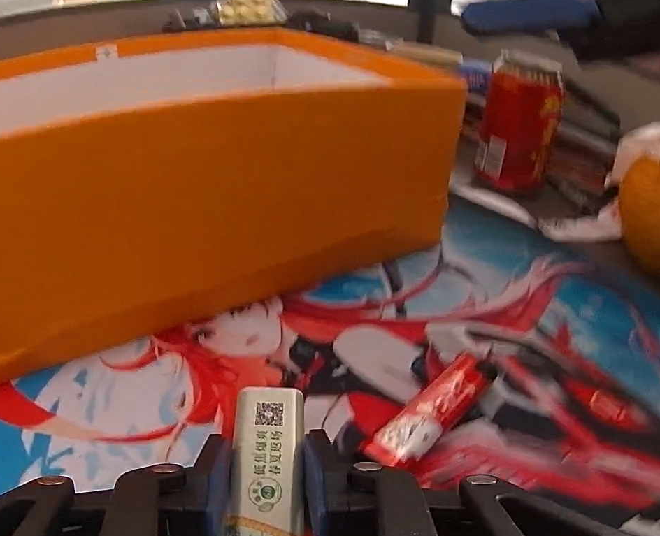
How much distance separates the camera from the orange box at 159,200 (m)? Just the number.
0.186
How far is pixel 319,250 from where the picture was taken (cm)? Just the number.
25.1
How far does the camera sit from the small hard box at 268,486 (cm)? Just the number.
11.2
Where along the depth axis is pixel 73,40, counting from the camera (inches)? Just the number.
16.0
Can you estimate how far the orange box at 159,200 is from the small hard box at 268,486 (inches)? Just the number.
4.6
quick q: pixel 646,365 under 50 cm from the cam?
Yep
